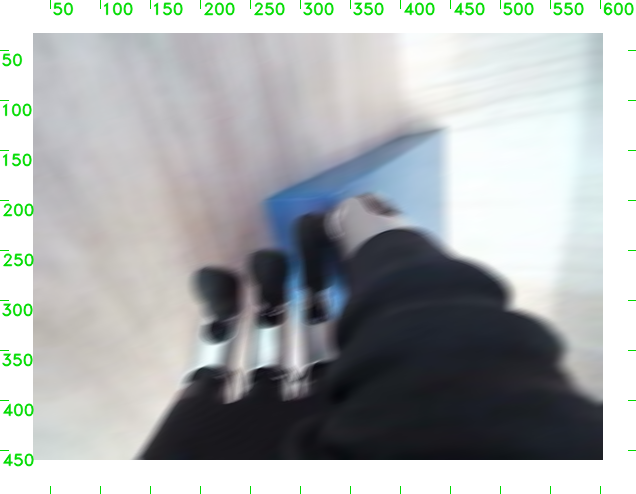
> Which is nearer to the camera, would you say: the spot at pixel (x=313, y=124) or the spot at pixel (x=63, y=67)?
spot at pixel (x=63, y=67)
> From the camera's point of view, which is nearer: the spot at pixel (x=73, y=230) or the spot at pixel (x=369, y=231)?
spot at pixel (x=369, y=231)
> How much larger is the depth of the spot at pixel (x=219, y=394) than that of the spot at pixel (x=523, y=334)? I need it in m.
0.037
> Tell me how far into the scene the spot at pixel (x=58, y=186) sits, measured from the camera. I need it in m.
0.152
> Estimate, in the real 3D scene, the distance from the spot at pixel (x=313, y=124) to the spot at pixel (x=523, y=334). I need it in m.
0.230
